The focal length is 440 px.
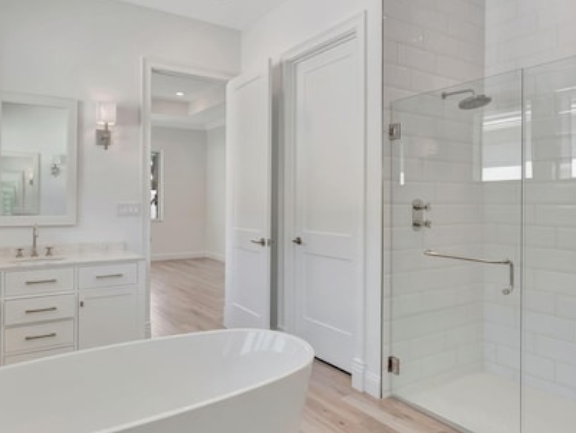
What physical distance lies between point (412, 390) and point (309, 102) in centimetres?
208

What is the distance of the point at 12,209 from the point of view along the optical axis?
3.02m

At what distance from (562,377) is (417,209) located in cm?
129

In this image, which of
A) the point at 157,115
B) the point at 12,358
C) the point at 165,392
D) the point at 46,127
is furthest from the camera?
the point at 157,115

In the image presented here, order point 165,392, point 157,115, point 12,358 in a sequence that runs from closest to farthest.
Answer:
point 165,392
point 12,358
point 157,115

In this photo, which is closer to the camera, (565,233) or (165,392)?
(165,392)

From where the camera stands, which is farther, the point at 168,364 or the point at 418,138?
the point at 418,138

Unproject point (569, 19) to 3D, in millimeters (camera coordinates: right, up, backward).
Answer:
(1734, 1221, -2852)

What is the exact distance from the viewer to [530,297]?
277 cm

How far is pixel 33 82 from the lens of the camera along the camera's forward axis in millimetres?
3073

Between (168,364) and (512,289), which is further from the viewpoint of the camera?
(512,289)

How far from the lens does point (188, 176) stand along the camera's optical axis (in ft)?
27.2

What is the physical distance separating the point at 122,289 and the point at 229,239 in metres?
1.18

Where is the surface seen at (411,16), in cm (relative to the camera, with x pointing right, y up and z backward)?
(76, 124, -279)

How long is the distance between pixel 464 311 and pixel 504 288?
35cm

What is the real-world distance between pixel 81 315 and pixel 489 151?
284 cm

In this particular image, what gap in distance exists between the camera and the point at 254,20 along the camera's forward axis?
3798 mm

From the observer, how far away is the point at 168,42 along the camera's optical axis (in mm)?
3630

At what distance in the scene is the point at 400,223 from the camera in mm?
2780

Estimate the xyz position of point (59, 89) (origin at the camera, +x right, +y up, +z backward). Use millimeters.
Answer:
(-1715, 947, -3179)

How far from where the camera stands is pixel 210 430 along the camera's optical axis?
1457 mm

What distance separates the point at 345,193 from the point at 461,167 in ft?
2.50

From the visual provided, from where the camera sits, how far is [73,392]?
1.82m
